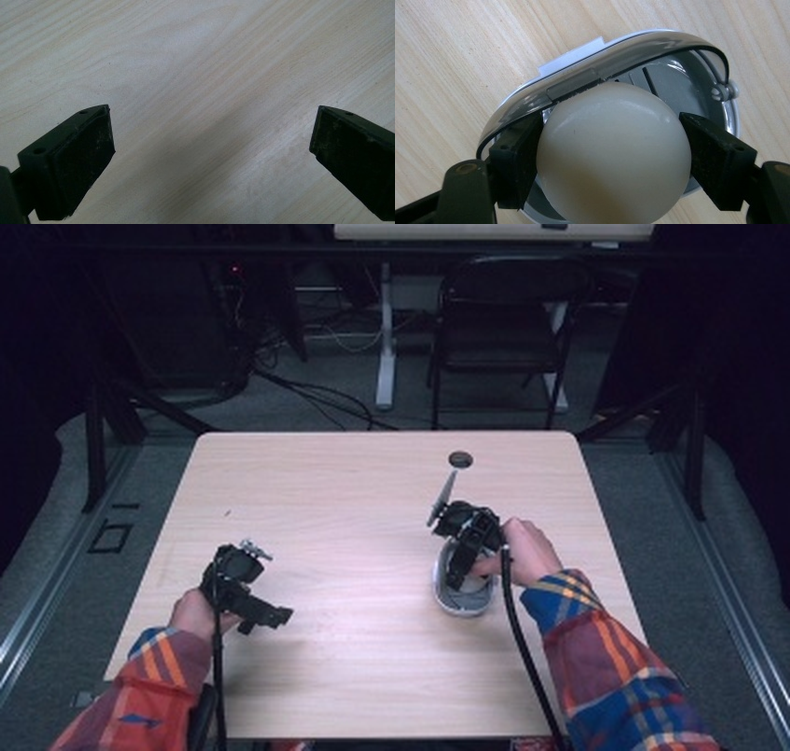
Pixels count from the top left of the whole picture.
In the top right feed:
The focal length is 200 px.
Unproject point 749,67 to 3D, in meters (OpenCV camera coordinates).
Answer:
(0.109, -0.030, 0.139)

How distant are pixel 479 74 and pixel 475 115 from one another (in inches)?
1.24

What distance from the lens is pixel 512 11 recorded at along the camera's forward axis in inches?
5.41

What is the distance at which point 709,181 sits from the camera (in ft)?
0.247

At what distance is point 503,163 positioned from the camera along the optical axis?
66 millimetres

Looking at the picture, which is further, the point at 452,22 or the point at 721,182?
the point at 452,22

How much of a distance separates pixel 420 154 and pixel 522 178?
0.483 ft

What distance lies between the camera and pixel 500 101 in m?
0.151

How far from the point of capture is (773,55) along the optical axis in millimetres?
136

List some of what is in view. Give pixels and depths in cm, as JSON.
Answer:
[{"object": "pale cream egg", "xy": [614, 149], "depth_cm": 7.5}]

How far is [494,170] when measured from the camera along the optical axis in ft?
0.219

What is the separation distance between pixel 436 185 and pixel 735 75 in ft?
0.813

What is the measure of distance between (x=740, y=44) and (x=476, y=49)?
0.599 ft

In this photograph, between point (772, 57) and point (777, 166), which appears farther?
point (772, 57)

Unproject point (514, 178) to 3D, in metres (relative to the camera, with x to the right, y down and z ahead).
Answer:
(-0.026, 0.022, 0.067)

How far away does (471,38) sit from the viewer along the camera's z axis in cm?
14.2

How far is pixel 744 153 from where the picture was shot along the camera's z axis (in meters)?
0.065
